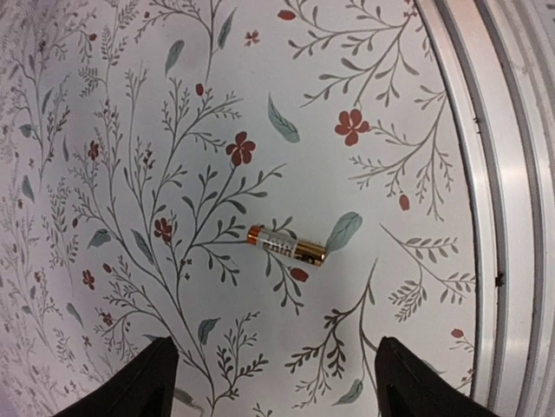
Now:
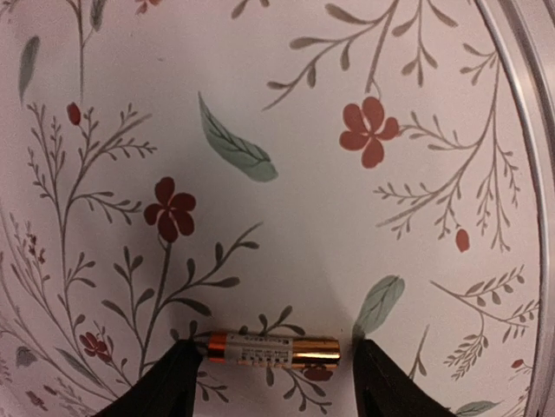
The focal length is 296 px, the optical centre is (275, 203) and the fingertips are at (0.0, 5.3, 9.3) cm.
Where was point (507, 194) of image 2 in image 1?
[442, 180]
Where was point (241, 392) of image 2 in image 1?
[247, 278]
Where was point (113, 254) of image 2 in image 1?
[200, 168]
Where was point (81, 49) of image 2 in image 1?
[210, 56]
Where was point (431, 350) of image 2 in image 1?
[378, 281]
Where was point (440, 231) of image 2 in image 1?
[388, 192]
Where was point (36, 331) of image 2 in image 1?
[121, 216]
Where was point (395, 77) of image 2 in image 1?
[372, 100]
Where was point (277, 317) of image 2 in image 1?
[283, 222]
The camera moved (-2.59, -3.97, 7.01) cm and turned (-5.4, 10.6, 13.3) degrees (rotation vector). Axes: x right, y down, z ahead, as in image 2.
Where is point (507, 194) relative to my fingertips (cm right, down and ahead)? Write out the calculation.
Same point in image 1: (442, 180)
Lens distortion: too large to triangulate
Estimated depth ≈ 8.2 cm
Right of the camera ≈ 8.1 cm
Down from the camera ≈ -0.3 cm
Offset = (right, down, depth) − fingertips = (8.1, -0.3, 8.2) − (0.0, 5.3, 9.3) = (8.1, -5.6, -1.1) cm
Between the fingers? no
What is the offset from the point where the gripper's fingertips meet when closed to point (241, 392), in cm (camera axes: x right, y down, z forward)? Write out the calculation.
Same point in image 1: (247, 278)
Lens distortion: too large to triangulate
Estimated depth ≈ 10.0 cm
Right of the camera ≈ -1.3 cm
Down from the camera ≈ 7.4 cm
Offset = (right, down, depth) − fingertips = (-1.3, 7.4, 10.0) − (0.0, 5.3, 9.3) = (-1.3, 2.1, 0.7) cm
Between the fingers? no
